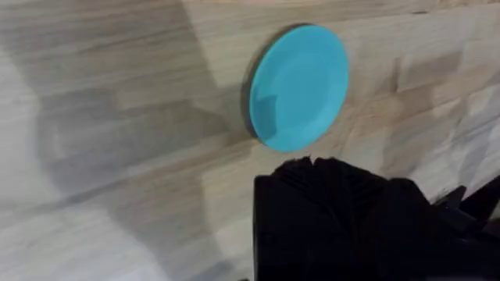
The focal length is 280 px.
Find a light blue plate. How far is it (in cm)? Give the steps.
Position in the image: (301, 76)
Opposite edges: (269, 146), (327, 30)
Apparent size = √((327 − 269)² + (146 − 30)²) = 130 px
Physical size ≈ 11.3 cm
Distance from the camera = focal length × physical size / apparent size = 280 × 11.3 / 130 = 24.3 cm
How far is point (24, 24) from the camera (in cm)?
14.8
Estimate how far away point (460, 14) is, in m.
0.358
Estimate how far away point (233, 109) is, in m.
0.237
